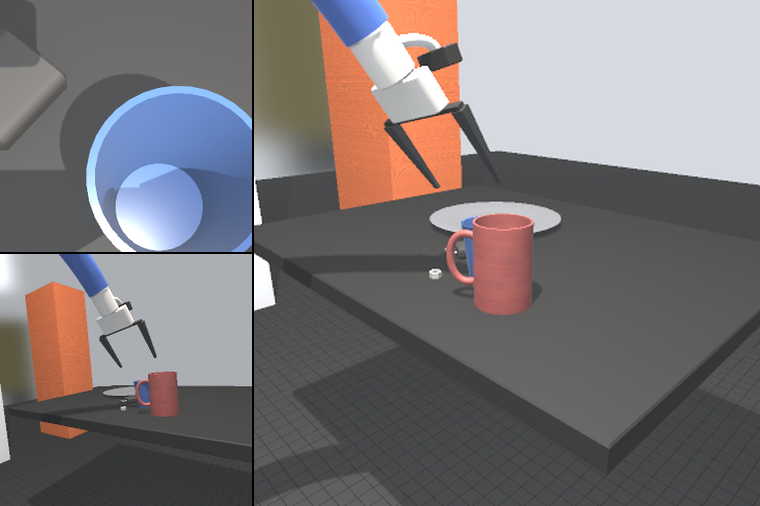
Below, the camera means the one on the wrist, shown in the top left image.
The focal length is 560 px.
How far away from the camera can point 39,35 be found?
309mm

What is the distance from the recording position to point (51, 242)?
0.914ft

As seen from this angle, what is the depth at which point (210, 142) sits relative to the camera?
24.7 centimetres

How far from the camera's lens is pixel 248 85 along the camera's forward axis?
0.31 m

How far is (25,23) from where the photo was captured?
1.017ft
